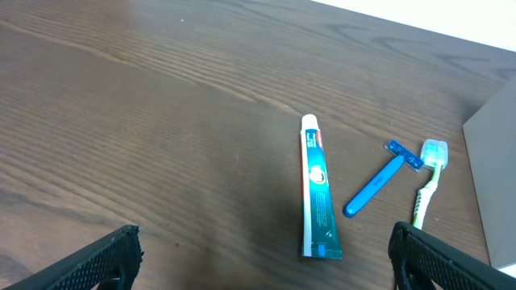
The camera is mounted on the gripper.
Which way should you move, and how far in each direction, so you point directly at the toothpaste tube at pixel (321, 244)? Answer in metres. right by 0.050 meters / down by 0.091 meters
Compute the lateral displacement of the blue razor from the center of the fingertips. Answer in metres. right by 0.156 meters
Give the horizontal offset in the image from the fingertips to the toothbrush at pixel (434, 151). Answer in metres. right by 0.189 meters
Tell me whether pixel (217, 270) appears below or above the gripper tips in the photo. below
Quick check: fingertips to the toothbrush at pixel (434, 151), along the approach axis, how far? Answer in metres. 0.179 meters
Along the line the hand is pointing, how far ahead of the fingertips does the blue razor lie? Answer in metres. 0.174 meters
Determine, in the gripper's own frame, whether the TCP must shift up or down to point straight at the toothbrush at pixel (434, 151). down
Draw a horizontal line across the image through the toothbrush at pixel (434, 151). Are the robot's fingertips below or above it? below
